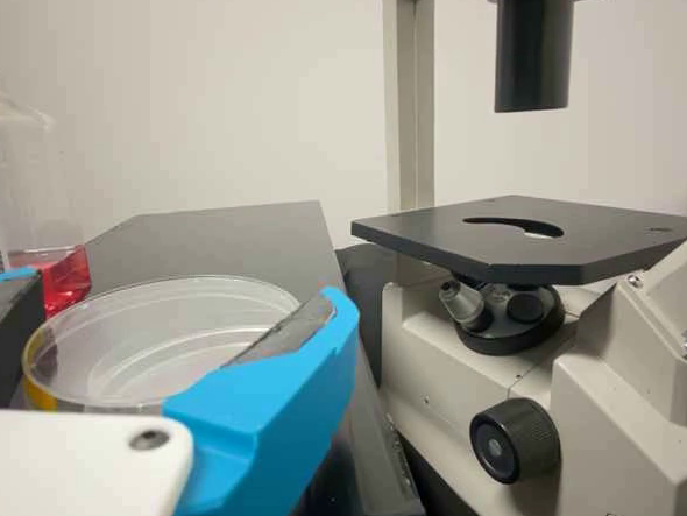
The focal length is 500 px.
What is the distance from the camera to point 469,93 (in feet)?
2.957

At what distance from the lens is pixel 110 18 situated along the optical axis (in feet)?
2.854

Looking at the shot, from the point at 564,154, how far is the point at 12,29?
0.981 m

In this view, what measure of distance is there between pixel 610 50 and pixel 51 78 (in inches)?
37.36

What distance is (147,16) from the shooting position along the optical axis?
0.873 m

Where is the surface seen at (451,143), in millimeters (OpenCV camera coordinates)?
(197, -209, 931)

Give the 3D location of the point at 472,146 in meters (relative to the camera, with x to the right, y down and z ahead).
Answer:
(0.235, -0.204, 0.929)

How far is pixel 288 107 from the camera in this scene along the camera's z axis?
3.030 feet

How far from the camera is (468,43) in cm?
87.7

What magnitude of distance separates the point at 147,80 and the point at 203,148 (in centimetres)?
14.7

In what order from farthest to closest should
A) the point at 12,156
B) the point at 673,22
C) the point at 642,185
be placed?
1. the point at 642,185
2. the point at 673,22
3. the point at 12,156

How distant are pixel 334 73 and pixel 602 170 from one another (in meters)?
0.505

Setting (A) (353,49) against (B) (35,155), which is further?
(A) (353,49)

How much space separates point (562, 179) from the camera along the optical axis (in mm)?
924

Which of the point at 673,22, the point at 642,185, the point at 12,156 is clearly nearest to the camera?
the point at 12,156

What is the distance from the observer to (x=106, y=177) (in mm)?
939

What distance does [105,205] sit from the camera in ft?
3.126

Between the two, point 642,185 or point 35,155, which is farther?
point 642,185

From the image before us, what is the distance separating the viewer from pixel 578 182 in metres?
0.921

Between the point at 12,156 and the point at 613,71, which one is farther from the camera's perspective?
the point at 613,71

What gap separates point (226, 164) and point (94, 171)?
240mm

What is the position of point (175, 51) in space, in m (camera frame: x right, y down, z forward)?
(-0.295, -0.362, 0.890)

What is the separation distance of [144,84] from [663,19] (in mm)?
855
